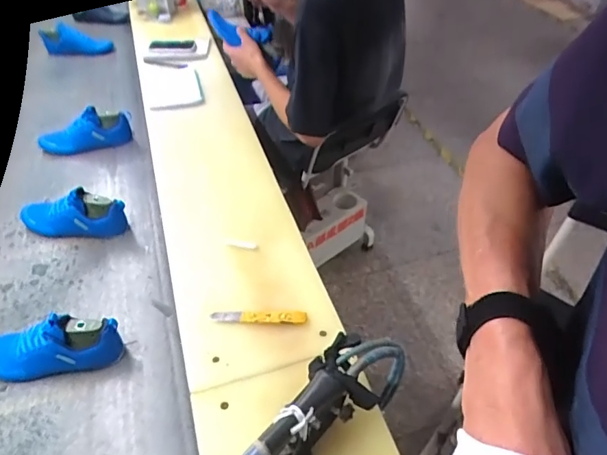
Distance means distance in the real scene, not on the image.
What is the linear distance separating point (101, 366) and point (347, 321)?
1.063m

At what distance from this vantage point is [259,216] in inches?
37.90

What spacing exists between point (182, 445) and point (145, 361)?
17.5 centimetres

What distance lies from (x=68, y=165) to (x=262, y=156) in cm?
56.5

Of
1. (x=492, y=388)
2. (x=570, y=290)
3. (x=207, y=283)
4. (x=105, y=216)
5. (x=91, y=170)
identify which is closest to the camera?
(x=492, y=388)

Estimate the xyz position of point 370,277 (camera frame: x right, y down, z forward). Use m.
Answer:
(0.272, 0.203, 1.857)

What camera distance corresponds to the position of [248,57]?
1.273 meters

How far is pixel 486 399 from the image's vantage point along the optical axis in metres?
0.277

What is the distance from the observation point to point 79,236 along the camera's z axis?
3.407ft

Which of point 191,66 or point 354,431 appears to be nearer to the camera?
point 354,431

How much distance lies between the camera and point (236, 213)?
3.190 ft

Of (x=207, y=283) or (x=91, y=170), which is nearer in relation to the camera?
(x=207, y=283)

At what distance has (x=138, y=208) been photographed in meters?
1.096

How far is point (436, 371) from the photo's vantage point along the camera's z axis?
155.1 centimetres

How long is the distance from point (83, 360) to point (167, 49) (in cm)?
123.3

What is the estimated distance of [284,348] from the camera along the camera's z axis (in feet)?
2.495

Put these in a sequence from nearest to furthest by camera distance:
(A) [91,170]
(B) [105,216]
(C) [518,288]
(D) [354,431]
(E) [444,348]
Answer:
(C) [518,288] < (D) [354,431] < (B) [105,216] < (A) [91,170] < (E) [444,348]

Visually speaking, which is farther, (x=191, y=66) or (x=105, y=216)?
(x=191, y=66)

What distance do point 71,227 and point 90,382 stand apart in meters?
0.389

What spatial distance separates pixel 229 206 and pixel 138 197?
0.952 feet

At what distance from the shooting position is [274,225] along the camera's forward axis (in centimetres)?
95.2

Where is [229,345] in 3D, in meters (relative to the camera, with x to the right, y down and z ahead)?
(-0.124, 0.199, 0.765)

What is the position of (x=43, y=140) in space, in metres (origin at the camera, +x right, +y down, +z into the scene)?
(-0.739, -0.246, 1.293)
